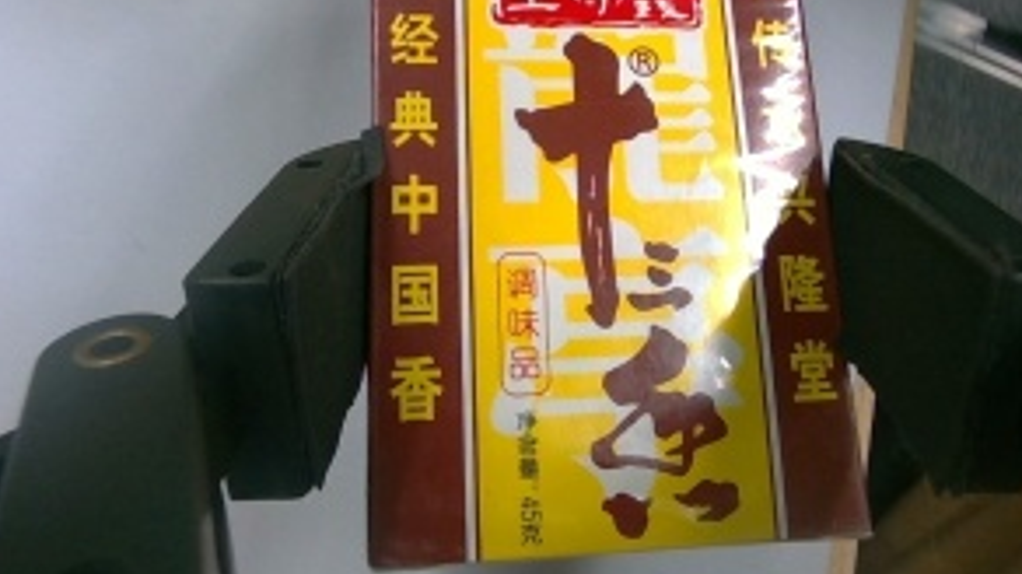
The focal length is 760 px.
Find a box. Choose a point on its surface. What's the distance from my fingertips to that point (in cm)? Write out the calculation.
Where the fingertips would meet: pixel (589, 198), depth ≈ 10.8 cm
Box: pixel (610, 376), depth ≈ 8.0 cm
Ahead = object depth - fingertip depth = 8.0 - 10.8 = -2.8 cm
Right of the fingertips ≈ 0.1 cm
Down from the fingertips ≈ 2.0 cm
Total distance = √(ahead² + right² + down²) = √((-2.8)² + 0.1² + 2.0²) = 3.4 cm
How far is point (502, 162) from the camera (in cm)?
8.3
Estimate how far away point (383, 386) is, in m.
0.08
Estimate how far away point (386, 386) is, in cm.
7.8
